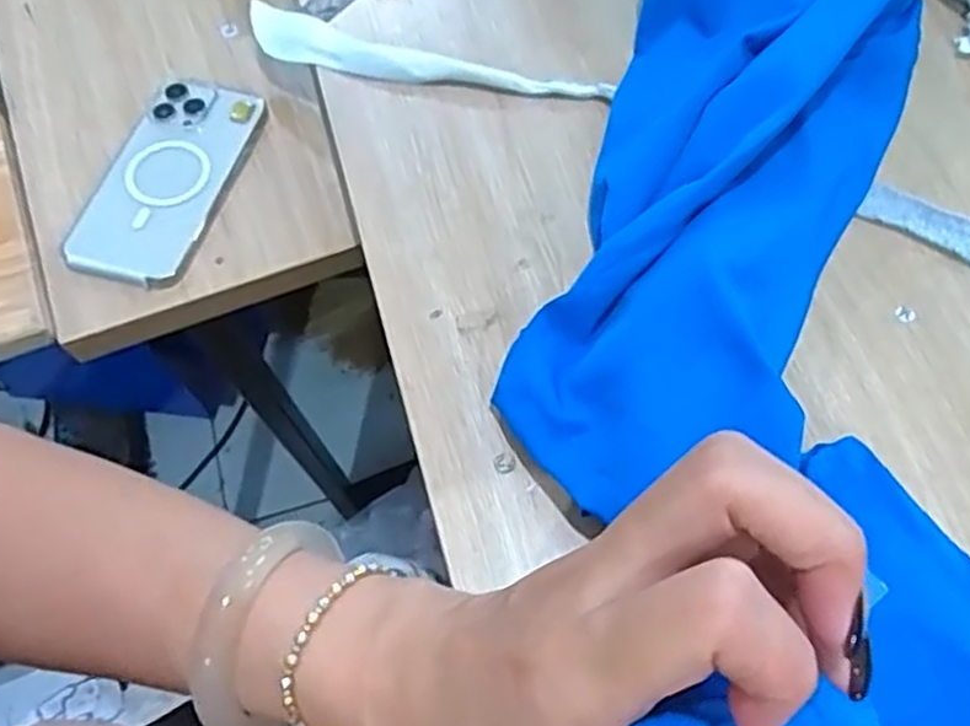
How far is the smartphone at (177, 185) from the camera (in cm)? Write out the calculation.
Edge pixels: (221, 87), (110, 279)
Actual size across the line of sight ≈ 15.1 cm
Size in pixels = √((221 − 110)² + (279 − 87)²) = 222 px
Focal length ≈ 810 px
Depth = focal length × actual size ÷ size in pixels = 810 × 15.1 ÷ 222 = 55.1 cm
